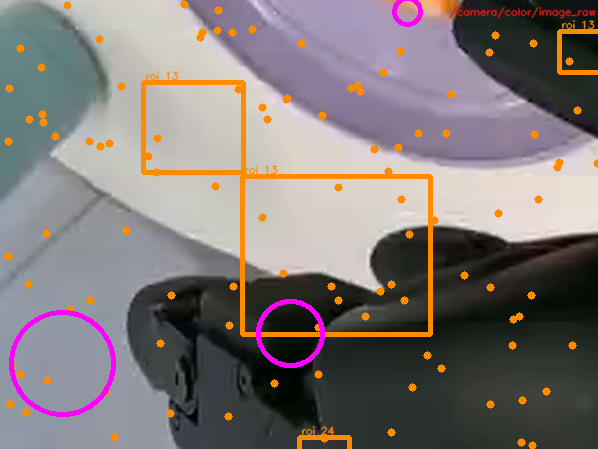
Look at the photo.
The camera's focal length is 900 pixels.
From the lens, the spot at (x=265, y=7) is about 31 centimetres away.
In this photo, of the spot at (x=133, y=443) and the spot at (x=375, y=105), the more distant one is the spot at (x=133, y=443).
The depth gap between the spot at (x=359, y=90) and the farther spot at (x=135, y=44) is 10 centimetres.
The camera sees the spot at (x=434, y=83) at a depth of 29 centimetres.
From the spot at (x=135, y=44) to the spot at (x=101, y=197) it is 15 centimetres.
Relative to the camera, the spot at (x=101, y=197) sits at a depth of 53 centimetres.
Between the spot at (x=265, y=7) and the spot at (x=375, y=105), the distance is 5 centimetres.
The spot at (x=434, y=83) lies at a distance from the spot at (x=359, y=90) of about 3 centimetres.
